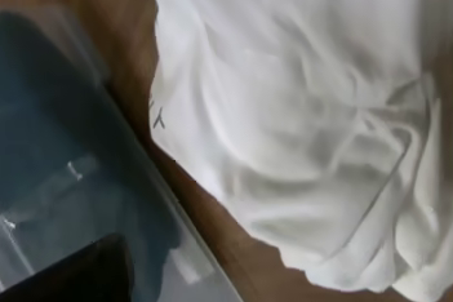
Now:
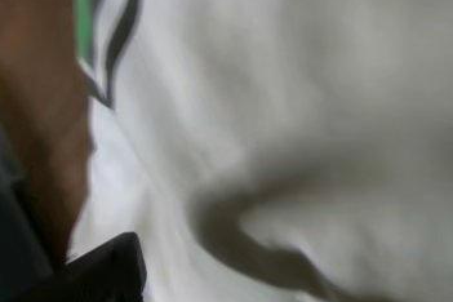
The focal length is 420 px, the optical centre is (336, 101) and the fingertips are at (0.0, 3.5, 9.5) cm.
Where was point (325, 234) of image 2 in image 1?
out of view
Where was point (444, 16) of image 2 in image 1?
out of view
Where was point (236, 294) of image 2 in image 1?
[261, 76]
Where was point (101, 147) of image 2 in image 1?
[161, 6]
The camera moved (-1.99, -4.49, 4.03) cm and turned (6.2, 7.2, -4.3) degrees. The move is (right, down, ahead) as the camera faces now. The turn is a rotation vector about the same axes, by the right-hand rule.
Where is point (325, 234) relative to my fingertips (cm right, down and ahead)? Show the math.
Same point in image 1: out of view, so can't triangulate
Estimated depth ~ 8.6 cm
Right of the camera = (x - centre x) * depth / focal length = (325 - 336) * 8.6 / 420 = -0.2 cm
Down from the camera = (y - centre y) * depth / focal length = (234 - 101) * 8.6 / 420 = 2.7 cm
Offset = (right, down, depth) - fingertips = (-0.2, 2.7, 8.6) - (0.0, 3.5, 9.5) = (-0.2, -0.8, -0.9) cm
Between the fingers? maybe
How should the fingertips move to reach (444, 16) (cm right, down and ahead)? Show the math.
Same point in image 1: out of view, so can't triangulate
Estimated depth ~ 7.5 cm
Right of the camera = (x - centre x) * depth / focal length = (444 - 336) * 7.5 / 420 = 1.9 cm
Down from the camera = (y - centre y) * depth / focal length = (16 - 101) * 7.5 / 420 = -1.5 cm
Offset = (right, down, depth) - fingertips = (1.9, -1.5, 7.5) - (0.0, 3.5, 9.5) = (1.9, -5.0, -2.0) cm
Between the fingers? no
